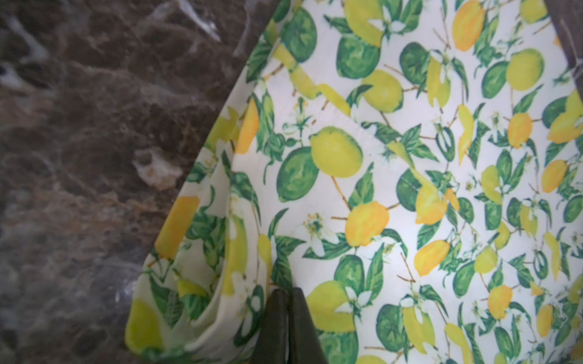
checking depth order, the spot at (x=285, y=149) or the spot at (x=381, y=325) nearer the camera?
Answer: I'd say the spot at (x=285, y=149).
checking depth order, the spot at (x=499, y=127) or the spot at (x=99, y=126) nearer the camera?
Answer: I'd say the spot at (x=99, y=126).
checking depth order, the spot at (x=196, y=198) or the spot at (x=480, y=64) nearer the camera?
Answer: I'd say the spot at (x=196, y=198).
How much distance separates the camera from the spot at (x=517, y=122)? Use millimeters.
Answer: About 148 mm.
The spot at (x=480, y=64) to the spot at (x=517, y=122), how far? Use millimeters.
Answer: Approximately 54 mm.
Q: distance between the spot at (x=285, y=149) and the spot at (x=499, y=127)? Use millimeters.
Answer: About 150 mm.
